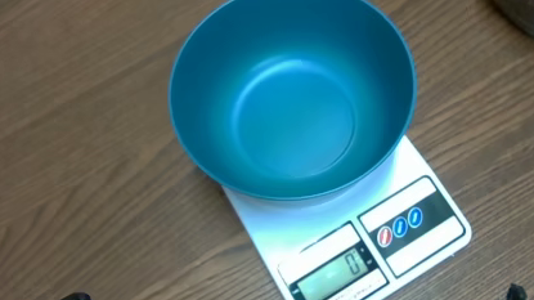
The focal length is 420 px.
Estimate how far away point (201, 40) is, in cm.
30.6
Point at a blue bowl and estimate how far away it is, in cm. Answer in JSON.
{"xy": [294, 77], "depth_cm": 35.3}
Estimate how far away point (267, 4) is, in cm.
31.7
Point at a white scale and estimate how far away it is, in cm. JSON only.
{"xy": [348, 242], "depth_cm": 32.3}
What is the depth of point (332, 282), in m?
0.315
